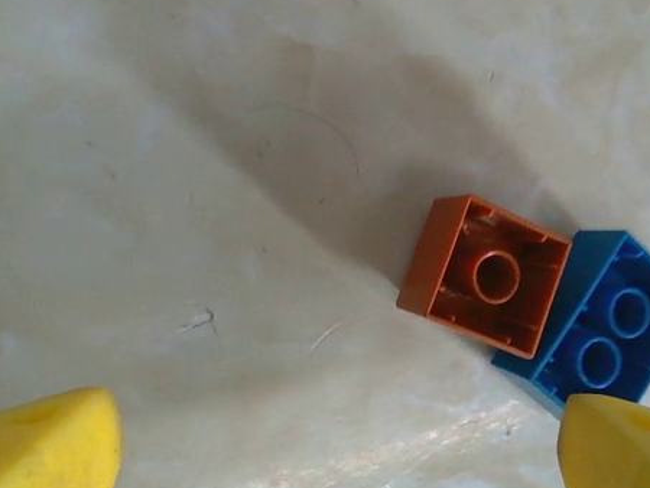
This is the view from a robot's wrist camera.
- From fingertips to the blue lego at column 605, row 322, what's the distance?
- Approx. 8.8 centimeters.
- how far till the fingertips are even with the orange lego at column 487, row 276
- Approx. 5.5 centimeters.
- For this frame, decide whether the end effector is aligned with the orange lego at column 487, row 276 to within 2 centimeters. (yes/no)
- No.
